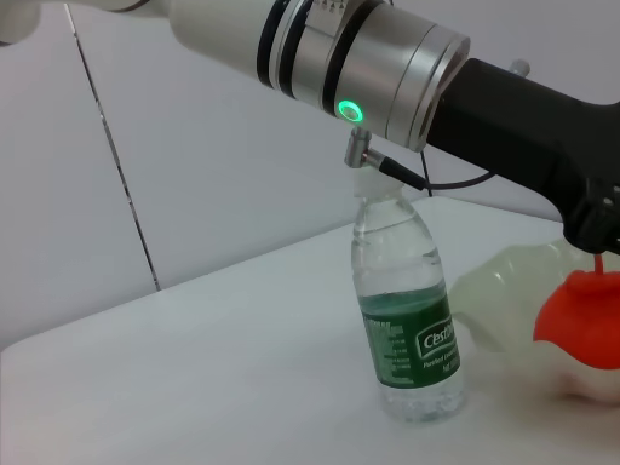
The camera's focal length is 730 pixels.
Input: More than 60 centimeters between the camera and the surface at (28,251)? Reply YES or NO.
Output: YES.
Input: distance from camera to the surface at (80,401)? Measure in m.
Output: Around 0.667 meters.
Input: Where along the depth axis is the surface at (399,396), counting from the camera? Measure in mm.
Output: Around 493 millimeters.
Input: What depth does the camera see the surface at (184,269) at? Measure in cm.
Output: Around 95.1 centimeters.
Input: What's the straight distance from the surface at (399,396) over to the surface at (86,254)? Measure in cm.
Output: Around 53.4 centimeters.
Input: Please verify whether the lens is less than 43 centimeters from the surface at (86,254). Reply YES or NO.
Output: NO.
